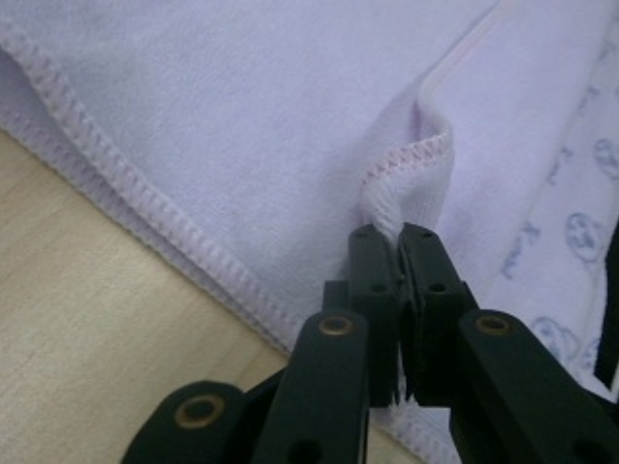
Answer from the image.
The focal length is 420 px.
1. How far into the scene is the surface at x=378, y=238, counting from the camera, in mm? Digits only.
103
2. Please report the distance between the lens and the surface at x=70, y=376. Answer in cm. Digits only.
11.5
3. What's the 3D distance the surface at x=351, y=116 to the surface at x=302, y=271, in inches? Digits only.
2.6
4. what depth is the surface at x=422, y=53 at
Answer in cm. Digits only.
17.8
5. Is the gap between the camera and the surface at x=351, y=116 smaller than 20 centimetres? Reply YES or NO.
YES
